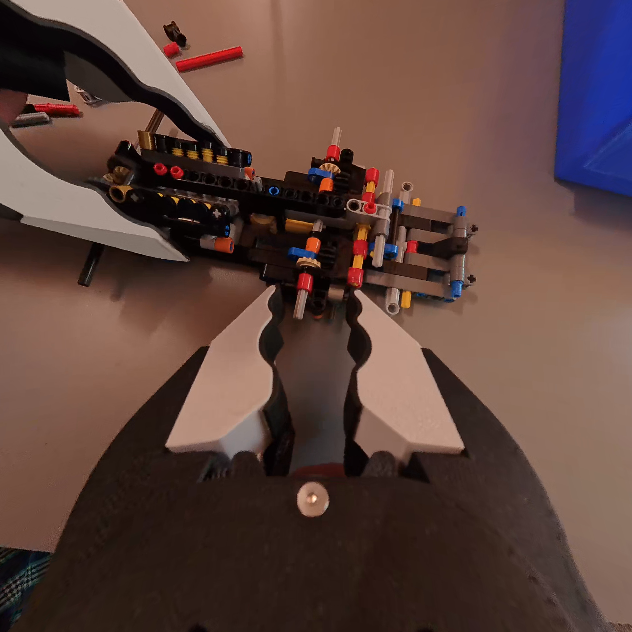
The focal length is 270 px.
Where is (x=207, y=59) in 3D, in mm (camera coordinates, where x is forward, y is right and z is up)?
(187, -77, 180)

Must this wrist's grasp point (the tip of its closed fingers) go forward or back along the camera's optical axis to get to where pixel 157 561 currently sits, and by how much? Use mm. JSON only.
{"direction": "back", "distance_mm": 111}

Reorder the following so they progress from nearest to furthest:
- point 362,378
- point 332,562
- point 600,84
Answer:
point 332,562, point 362,378, point 600,84

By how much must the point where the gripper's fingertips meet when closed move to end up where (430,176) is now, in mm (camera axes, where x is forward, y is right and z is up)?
(27, 77, 79)

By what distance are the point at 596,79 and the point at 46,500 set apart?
383 millimetres

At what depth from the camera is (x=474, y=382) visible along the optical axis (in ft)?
0.489

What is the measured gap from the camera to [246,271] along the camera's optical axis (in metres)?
0.157

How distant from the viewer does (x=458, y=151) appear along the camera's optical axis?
0.186m

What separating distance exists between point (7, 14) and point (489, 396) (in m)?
0.252

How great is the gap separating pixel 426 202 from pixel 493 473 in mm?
164

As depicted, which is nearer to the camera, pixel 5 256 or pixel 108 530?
pixel 108 530

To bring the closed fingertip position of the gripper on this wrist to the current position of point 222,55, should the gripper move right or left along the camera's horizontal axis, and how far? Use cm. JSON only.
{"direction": "left", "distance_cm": 6.7}

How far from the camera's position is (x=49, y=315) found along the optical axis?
0.144 meters

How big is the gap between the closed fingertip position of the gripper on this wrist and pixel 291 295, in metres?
0.015

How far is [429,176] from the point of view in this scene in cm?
18.0

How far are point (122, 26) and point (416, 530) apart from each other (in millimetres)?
184

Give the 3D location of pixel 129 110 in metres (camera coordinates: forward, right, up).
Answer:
(0.178, -0.125, 0.138)

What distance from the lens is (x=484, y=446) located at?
0.205 feet

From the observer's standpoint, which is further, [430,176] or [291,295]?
[430,176]

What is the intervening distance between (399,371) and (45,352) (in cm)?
17.8

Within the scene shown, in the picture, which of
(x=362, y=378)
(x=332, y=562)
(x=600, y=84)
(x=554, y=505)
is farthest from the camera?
(x=600, y=84)

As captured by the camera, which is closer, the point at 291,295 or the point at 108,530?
the point at 108,530

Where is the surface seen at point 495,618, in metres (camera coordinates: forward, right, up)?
(0.037, 0.025, -0.042)

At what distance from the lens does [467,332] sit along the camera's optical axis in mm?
156

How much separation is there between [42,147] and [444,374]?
0.260 metres

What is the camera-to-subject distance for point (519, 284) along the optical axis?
6.48 inches

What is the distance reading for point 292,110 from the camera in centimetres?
18.6
